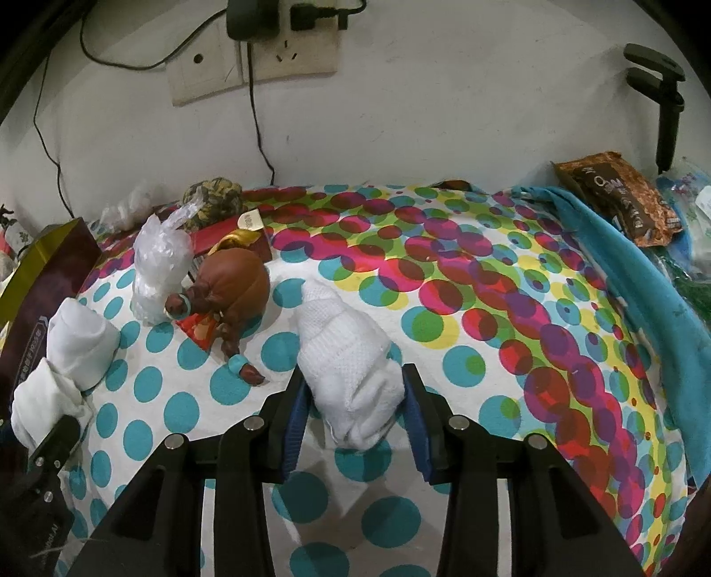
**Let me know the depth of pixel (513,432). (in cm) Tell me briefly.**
The camera sees pixel (513,432) at a depth of 10.9 cm.

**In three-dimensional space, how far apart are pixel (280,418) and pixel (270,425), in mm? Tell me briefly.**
distance from pixel (280,418) to pixel (270,425) is roughly 4 mm

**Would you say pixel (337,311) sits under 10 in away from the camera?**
yes

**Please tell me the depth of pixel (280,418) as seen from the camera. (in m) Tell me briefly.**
In this image, the depth of pixel (280,418) is roughly 0.080 m.

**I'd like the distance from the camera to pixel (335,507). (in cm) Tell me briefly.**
Relative to the camera, pixel (335,507) sits at a depth of 9.2 cm.

